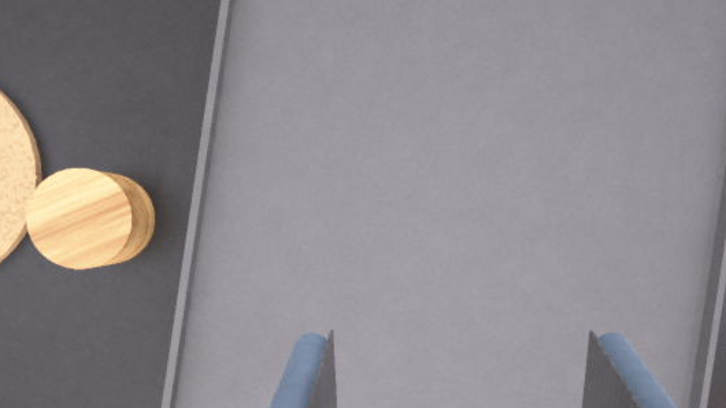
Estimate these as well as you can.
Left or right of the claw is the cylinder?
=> Left.
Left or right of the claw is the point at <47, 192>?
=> Left.
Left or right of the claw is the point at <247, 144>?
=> Left.
